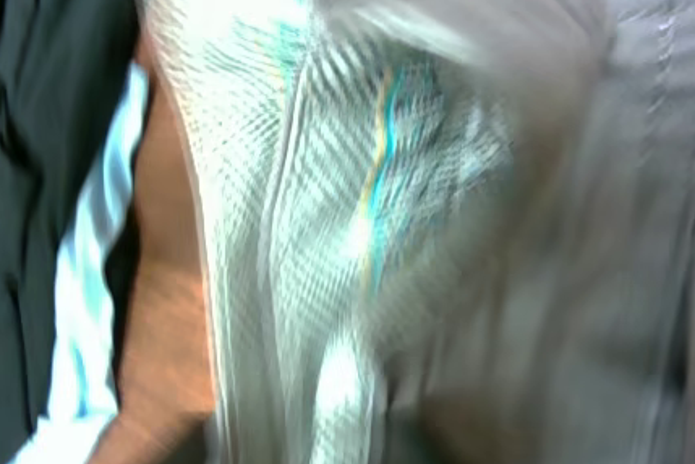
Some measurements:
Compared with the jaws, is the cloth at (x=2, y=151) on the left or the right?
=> Looks like left.
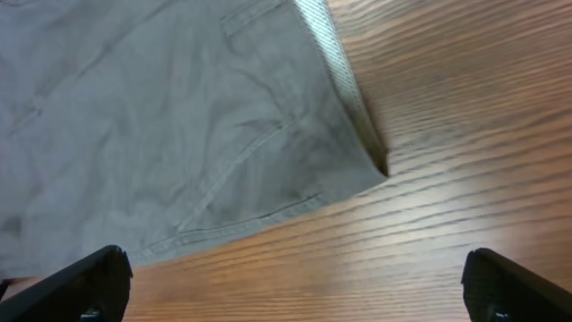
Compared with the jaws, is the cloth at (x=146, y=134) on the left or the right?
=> Looks like left.
